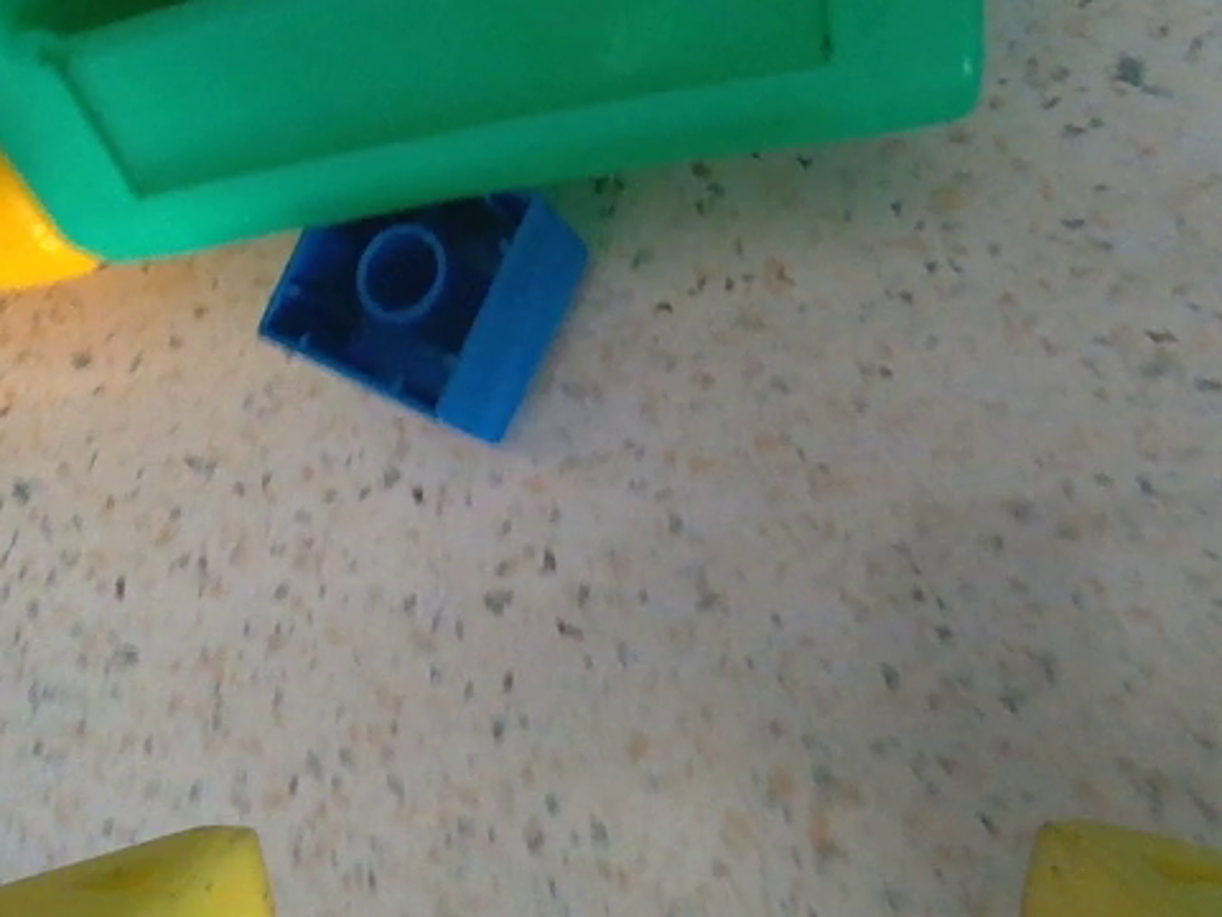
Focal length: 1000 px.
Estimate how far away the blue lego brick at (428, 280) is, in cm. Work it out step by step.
Actual size: about 3.4 cm
Endpoints: (322, 229), (551, 340)
Apparent size = sqrt((551 - 322)^2 + (340 - 229)^2) = 254 px
Distance from the camera = focal length * actual size / apparent size = 1000 * 3.4 / 254 = 13.4 cm
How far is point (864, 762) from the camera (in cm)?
13.0
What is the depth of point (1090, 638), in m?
0.123
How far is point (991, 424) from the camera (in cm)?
12.8
